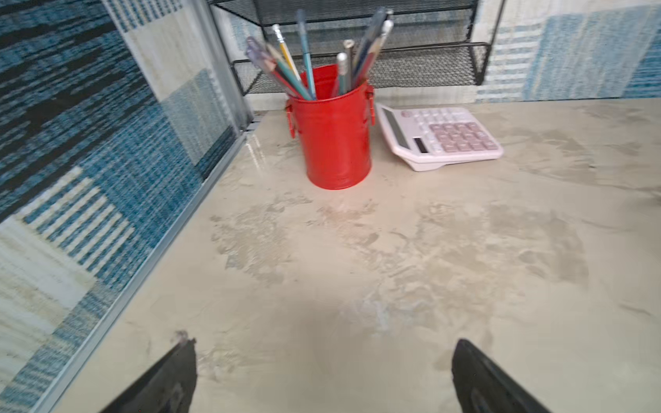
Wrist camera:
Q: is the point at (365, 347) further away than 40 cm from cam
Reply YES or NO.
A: NO.
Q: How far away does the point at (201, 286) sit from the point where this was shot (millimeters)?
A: 273 mm.
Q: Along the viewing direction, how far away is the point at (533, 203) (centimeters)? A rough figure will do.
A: 28 cm.
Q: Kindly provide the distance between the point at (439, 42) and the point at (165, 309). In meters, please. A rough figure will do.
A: 0.45 m.
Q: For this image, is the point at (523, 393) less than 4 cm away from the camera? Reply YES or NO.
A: NO.
